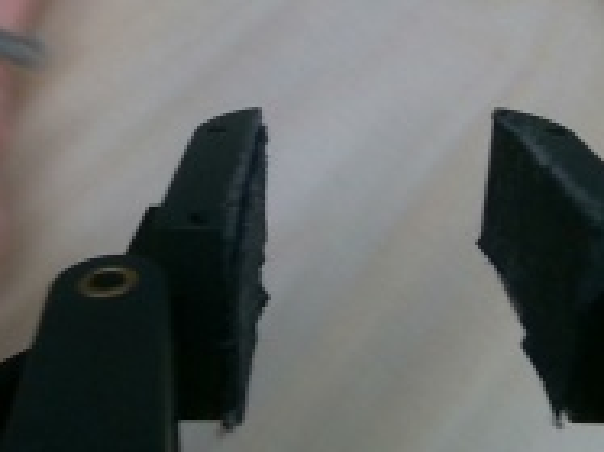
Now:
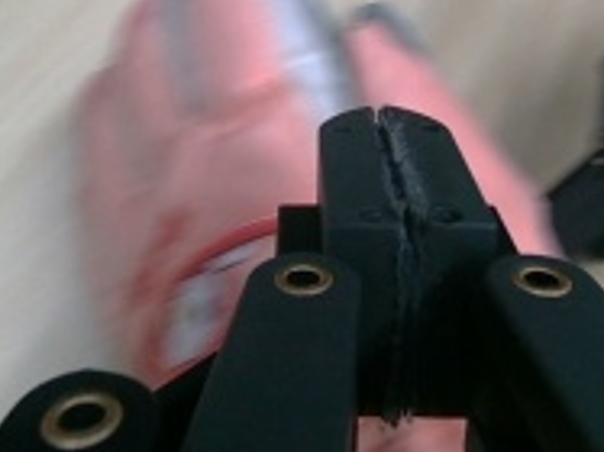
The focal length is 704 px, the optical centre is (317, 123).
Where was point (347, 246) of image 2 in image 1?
on the gripper
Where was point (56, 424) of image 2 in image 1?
on the gripper
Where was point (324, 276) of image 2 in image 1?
on the gripper
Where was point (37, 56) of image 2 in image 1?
out of view
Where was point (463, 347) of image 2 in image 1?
on the gripper
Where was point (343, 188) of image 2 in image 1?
on the gripper
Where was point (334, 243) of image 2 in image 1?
on the gripper
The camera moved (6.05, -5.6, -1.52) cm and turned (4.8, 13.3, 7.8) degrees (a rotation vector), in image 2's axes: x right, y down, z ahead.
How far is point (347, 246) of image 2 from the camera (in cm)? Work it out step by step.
In image 1: it moves with the camera, so can't triangulate
Estimated depth ~ 8.0 cm
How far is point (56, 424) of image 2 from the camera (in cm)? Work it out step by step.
In image 1: it moves with the camera, so can't triangulate
Estimated depth ~ 5.7 cm
